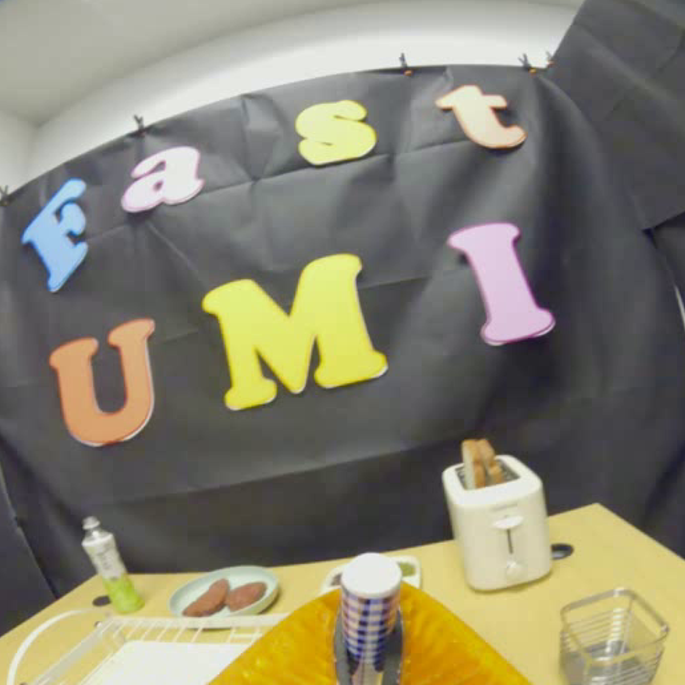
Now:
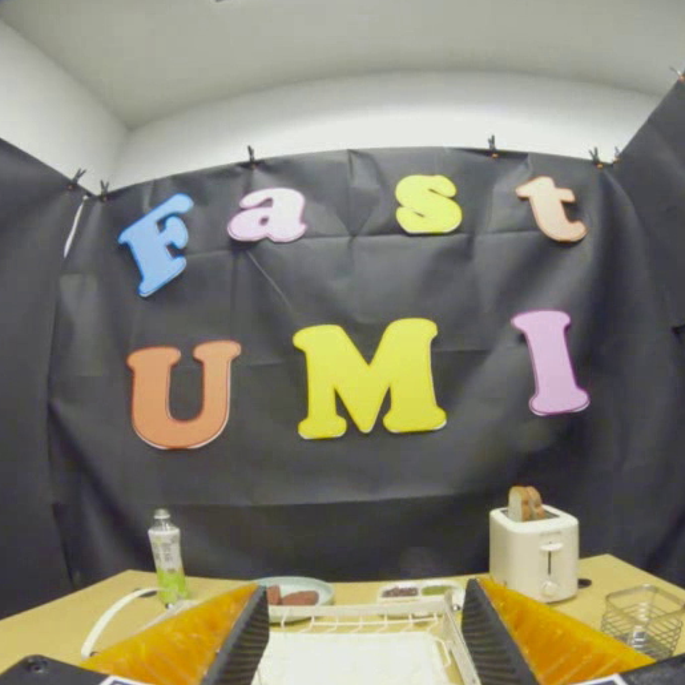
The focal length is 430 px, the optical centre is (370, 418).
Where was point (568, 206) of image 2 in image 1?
[500, 112]
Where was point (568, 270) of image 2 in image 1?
[509, 179]
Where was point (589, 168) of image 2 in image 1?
[520, 73]
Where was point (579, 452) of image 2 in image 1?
[551, 382]
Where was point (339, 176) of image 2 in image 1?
[233, 122]
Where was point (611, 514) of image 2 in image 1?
[597, 451]
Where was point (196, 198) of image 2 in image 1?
[89, 180]
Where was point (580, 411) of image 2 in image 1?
[545, 335]
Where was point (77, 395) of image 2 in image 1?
[11, 407]
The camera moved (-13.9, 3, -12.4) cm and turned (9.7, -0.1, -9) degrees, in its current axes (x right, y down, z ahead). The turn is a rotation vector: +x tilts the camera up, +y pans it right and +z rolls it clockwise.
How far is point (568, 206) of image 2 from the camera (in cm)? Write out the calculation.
Same point in image 1: (500, 112)
Lens distortion: too large to triangulate
Depth by eye ≈ 108.8 cm
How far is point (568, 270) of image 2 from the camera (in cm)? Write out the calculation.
Same point in image 1: (509, 179)
Lens distortion: too large to triangulate
Depth by eye ≈ 105.3 cm
